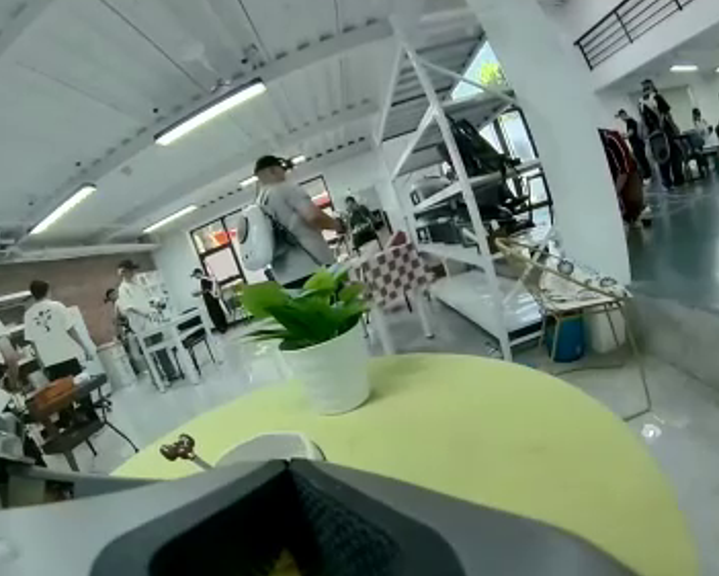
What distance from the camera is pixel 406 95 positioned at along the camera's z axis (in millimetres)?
2151

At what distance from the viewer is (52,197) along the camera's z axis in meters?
2.604

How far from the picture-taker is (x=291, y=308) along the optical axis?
34.7cm

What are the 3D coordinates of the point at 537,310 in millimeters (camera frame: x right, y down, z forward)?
(1063, 121, 1787)

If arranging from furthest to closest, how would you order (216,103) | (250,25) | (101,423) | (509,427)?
1. (216,103)
2. (250,25)
3. (101,423)
4. (509,427)

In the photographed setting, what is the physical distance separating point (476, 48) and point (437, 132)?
2.001 feet

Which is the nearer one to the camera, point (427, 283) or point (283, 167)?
point (283, 167)

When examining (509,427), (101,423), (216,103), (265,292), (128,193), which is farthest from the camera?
(128,193)

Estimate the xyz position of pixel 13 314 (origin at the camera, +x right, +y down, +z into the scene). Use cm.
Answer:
(-468.5, 29.1, 259.1)

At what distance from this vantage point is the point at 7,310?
252.4cm

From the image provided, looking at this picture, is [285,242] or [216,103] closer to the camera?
[285,242]

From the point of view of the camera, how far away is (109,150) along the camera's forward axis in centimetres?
254.4

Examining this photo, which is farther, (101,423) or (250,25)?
(250,25)

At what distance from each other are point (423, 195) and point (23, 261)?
17.298 feet

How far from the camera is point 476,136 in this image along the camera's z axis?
1.442 metres

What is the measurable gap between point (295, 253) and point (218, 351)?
8.504ft

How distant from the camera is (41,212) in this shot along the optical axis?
261.3cm

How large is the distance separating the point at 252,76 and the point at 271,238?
2005mm

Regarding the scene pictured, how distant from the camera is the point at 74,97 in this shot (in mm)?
1601

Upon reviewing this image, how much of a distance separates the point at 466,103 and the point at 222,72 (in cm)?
222.6

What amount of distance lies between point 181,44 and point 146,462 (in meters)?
2.786

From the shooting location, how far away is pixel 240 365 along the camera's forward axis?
10.444 feet

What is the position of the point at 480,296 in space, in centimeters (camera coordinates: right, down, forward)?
(93.7, 5.7, 240.2)
